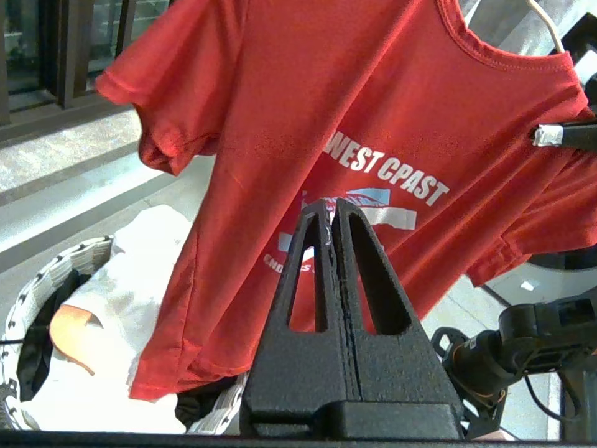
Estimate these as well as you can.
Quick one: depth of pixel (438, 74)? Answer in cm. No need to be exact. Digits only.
34

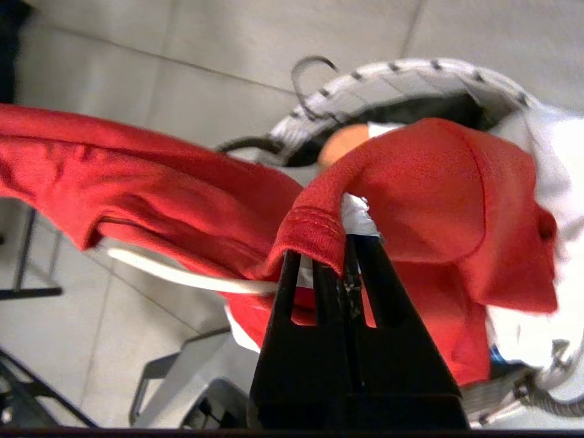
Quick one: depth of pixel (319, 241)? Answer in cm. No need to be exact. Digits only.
10

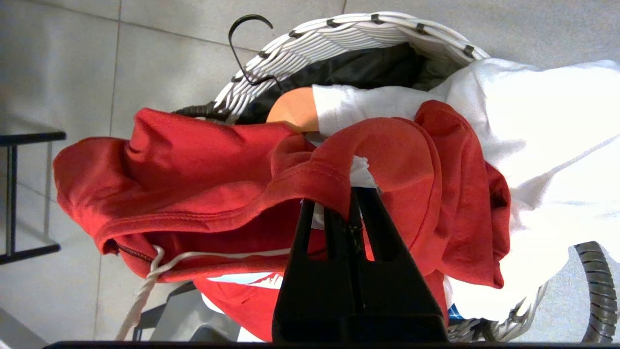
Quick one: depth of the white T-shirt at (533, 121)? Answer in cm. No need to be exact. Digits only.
21

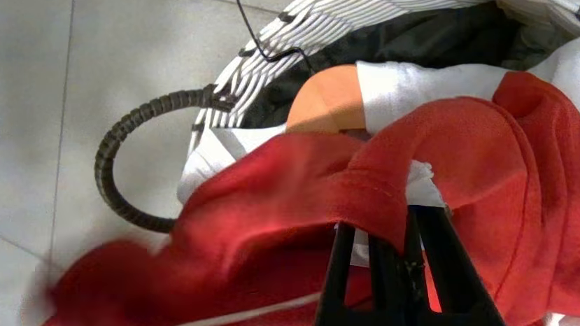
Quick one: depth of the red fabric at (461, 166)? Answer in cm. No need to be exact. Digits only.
13

